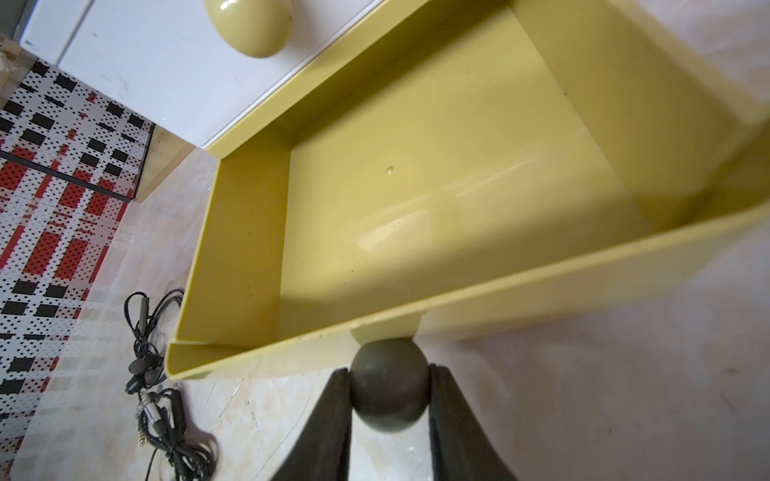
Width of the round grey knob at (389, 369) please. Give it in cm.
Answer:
roughly 2.5 cm
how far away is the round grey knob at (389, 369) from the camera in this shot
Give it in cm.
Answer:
roughly 8.6 cm
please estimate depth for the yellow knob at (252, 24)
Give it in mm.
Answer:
roughly 94 mm
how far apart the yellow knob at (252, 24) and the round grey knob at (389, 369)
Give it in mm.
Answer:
roughly 119 mm
